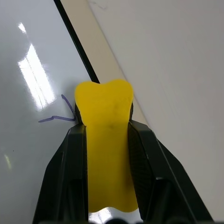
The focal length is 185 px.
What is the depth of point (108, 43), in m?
0.127
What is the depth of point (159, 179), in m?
0.061
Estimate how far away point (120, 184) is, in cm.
8.8
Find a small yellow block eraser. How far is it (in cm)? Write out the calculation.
Location: (105, 140)
Edges: (103, 83), (108, 206)
Size in pixels = √((108 − 103)² + (206 − 83)²) = 123 px
Physical size ≈ 6.3 cm
Distance = focal length × physical size / size in pixels = 185 × 6.3 / 123 = 9.5 cm
